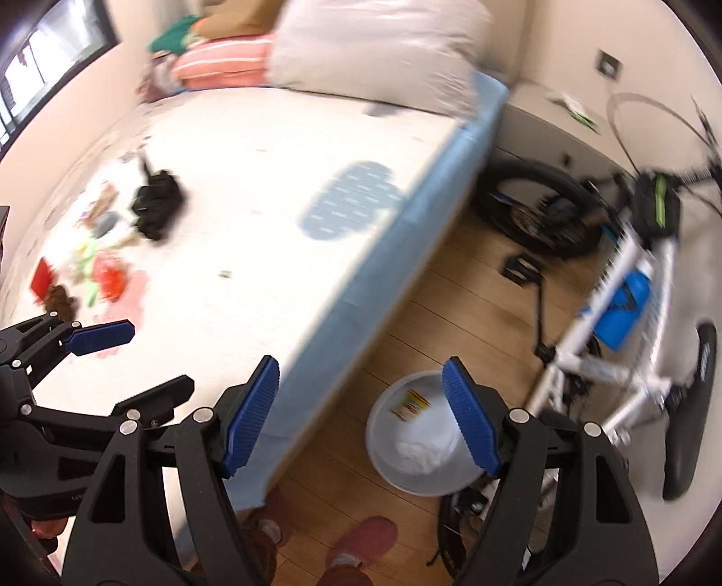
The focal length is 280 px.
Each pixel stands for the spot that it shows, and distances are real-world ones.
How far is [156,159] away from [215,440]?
0.704 m

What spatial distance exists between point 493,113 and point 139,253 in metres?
0.797

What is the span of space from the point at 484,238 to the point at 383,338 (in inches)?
19.36

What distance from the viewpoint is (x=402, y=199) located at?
0.334 metres

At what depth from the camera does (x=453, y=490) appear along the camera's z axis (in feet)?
1.116

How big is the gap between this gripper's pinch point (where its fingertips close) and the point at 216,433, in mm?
76

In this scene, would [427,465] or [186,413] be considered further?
[427,465]

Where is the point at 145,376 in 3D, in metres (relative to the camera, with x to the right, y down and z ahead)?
(-0.261, 0.105, 0.253)

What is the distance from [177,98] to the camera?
0.743 metres

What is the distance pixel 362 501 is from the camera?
55.8cm

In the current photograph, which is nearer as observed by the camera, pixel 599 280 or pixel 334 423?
pixel 599 280

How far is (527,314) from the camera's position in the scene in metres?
0.749

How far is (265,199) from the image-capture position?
35.9cm

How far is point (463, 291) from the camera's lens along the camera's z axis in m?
0.801

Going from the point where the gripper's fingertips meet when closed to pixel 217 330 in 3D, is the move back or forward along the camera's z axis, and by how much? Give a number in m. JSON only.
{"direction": "forward", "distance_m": 0.145}

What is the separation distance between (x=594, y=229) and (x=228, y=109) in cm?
101.6

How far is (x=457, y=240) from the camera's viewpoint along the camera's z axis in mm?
882

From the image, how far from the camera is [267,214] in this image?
0.344 m

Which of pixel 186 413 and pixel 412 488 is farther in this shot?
pixel 412 488

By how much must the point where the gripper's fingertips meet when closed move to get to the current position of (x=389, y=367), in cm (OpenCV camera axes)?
(7.6, 16.9, 59.3)

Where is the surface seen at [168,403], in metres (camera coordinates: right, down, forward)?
(-0.095, 0.056, 0.105)

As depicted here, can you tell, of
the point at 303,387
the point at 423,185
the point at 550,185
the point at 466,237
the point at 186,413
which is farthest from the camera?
the point at 466,237

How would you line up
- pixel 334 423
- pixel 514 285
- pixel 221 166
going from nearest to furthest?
pixel 221 166, pixel 334 423, pixel 514 285

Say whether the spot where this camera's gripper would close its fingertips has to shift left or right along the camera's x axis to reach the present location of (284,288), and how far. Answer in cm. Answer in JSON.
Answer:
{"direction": "left", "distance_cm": 8.2}

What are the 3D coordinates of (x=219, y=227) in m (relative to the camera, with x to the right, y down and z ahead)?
(-0.195, -0.086, 0.343)

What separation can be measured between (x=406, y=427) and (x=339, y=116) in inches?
27.91

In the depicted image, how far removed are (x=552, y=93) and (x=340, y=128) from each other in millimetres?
776
